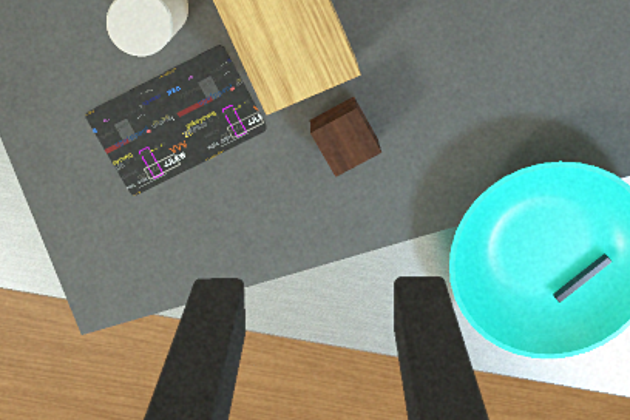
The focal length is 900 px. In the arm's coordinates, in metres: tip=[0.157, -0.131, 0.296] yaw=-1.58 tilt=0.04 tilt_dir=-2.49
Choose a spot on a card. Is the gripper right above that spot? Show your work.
Card: at (176, 121)
Going straight down, the gripper lands at: (310, 38)
Offset right in the image ≈ -0.075 m
Offset up in the image ≈ -0.052 m
Image right, in the arm's axes = (cos(yaw), sin(yaw)) = (cos(-1.58), sin(-1.58)) = (-0.009, -1.000)
Image up, in the arm's axes = (-sin(yaw), cos(yaw)) = (1.000, -0.009)
Move = offset right * image right + offset up * image up = -0.075 * (-0.009, -1.000) + (-0.052) * (1.000, -0.009) = (-0.051, 0.075) m
Goal = tip + move = (0.157, -0.131) + (-0.051, 0.075) = (0.106, -0.056) m
Length of the move = sqrt((-0.051)^2 + 0.075^2) = 0.091 m
Lined up (within 0.02 m)? 0.091 >= 0.02, so no
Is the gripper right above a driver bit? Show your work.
Driver bit: at (582, 278)
Going straight down, the gripper lands at: (310, 38)
Offset right in the image ≈ 0.149 m
Offset up in the image ≈ -0.144 m
Image right, in the arm's axes = (cos(yaw), sin(yaw)) = (cos(-1.58), sin(-1.58)) = (-0.009, -1.000)
Image up, in the arm's axes = (-sin(yaw), cos(yaw)) = (1.000, -0.009)
Move = offset right * image right + offset up * image up = 0.149 * (-0.009, -1.000) + (-0.144) * (1.000, -0.009) = (-0.145, -0.148) m
Goal = tip + move = (0.157, -0.131) + (-0.145, -0.148) = (0.012, -0.279) m
Length of the move = sqrt((-0.145)^2 + (-0.148)^2) = 0.207 m
Lined up (within 0.02 m)? 0.207 >= 0.02, so no
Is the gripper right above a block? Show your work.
Block: at (284, 27)
Going straight down, the gripper lands at: (310, 38)
Offset right in the image ≈ -0.013 m
Offset up in the image ≈ 0.006 m
Image right, in the arm's axes = (cos(yaw), sin(yaw)) = (cos(-1.58), sin(-1.58)) = (-0.009, -1.000)
Image up, in the arm's axes = (-sin(yaw), cos(yaw)) = (1.000, -0.009)
Move = offset right * image right + offset up * image up = -0.013 * (-0.009, -1.000) + 0.006 * (1.000, -0.009) = (0.006, 0.013) m
Goal = tip + move = (0.157, -0.131) + (0.006, 0.013) = (0.163, -0.118) m
Length of the move = sqrt(0.006^2 + 0.013^2) = 0.014 m
Lined up (within 0.02 m)? 0.014 < 0.02, so yes
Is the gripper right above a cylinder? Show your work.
Cylinder: at (147, 16)
Going straight down, the gripper lands at: (310, 38)
Offset right in the image ≈ -0.076 m
Offset up in the image ≈ 0.014 m
Image right, in the arm's axes = (cos(yaw), sin(yaw)) = (cos(-1.58), sin(-1.58)) = (-0.009, -1.000)
Image up, in the arm's axes = (-sin(yaw), cos(yaw)) = (1.000, -0.009)
Move = offset right * image right + offset up * image up = -0.076 * (-0.009, -1.000) + 0.014 * (1.000, -0.009) = (0.015, 0.076) m
Goal = tip + move = (0.157, -0.131) + (0.015, 0.076) = (0.172, -0.055) m
Length of the move = sqrt(0.015^2 + 0.076^2) = 0.077 m
Lined up (within 0.02 m)? 0.077 >= 0.02, so no
